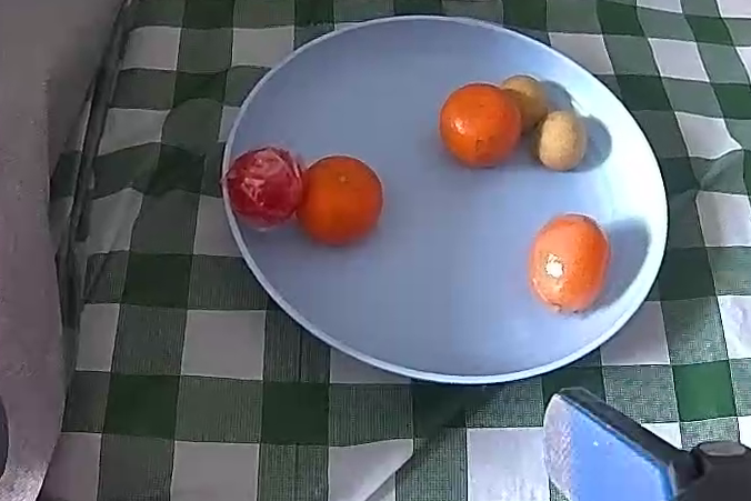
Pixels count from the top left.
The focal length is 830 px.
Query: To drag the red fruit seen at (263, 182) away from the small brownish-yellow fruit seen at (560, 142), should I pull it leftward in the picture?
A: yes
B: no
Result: A
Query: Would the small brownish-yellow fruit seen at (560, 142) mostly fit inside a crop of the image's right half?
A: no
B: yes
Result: B
